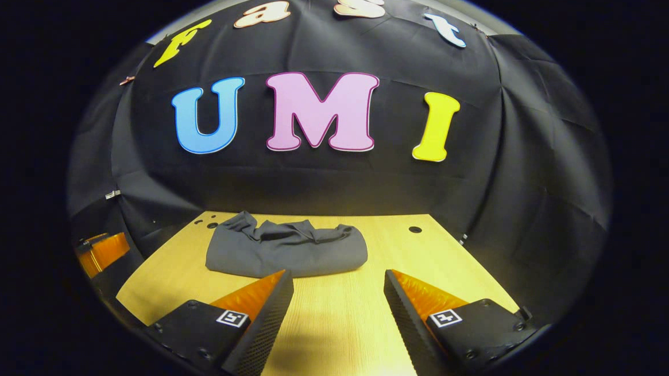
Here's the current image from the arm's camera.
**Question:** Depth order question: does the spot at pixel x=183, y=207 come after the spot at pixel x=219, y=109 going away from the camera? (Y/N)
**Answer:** Y.

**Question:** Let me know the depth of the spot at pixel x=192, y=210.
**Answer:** Depth: 716 millimeters.

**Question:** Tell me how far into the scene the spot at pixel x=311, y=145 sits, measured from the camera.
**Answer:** Depth: 593 millimeters.

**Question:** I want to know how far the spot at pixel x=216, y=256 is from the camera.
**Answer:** Its depth is about 426 millimeters.

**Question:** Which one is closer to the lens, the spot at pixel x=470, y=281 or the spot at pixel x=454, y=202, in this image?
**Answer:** The spot at pixel x=470, y=281, I think.

